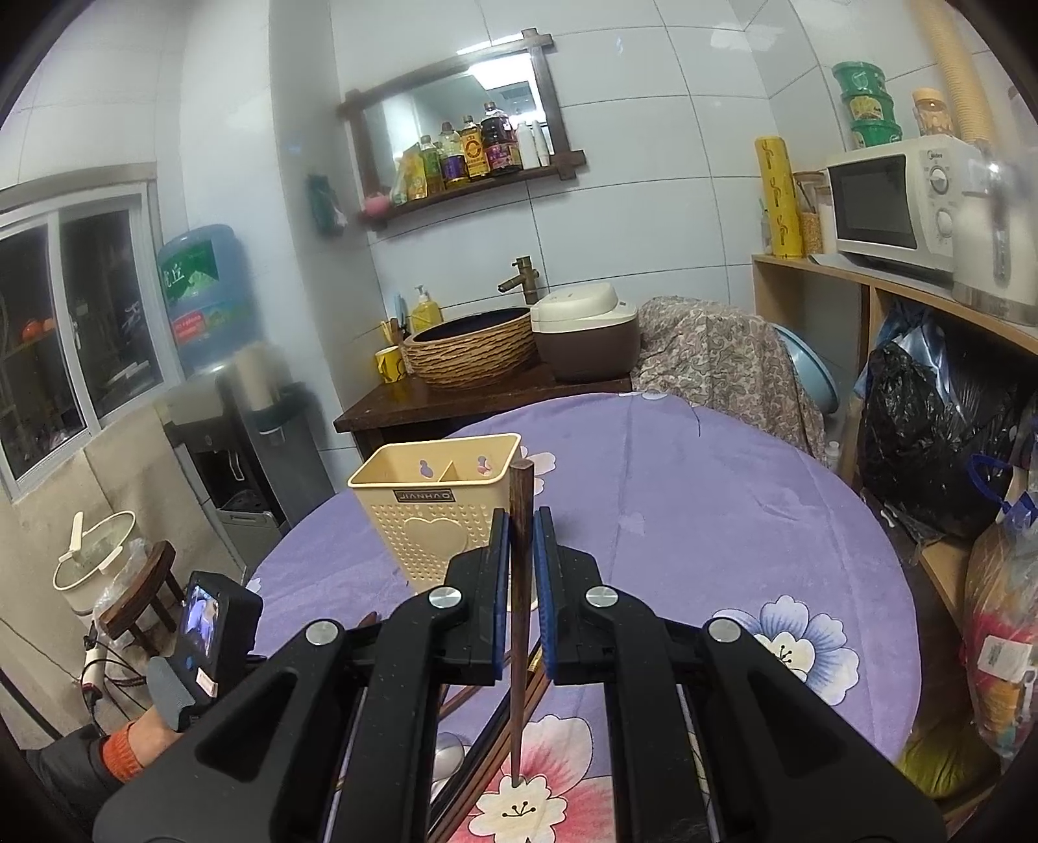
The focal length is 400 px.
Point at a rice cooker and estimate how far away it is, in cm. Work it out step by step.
Position in the image: (585, 332)
Edges: (535, 339), (637, 326)
Apparent size = sqrt((637 - 535)**2 + (339 - 326)**2) = 103 px
Physical size ~ 22.1 cm
Depth = focal length * physical size / apparent size = 400 * 22.1 / 103 = 85.8 cm
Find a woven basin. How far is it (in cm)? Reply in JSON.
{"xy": [466, 352], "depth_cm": 91.7}
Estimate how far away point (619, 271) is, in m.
1.173
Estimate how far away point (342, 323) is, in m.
1.103
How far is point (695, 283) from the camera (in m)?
1.142
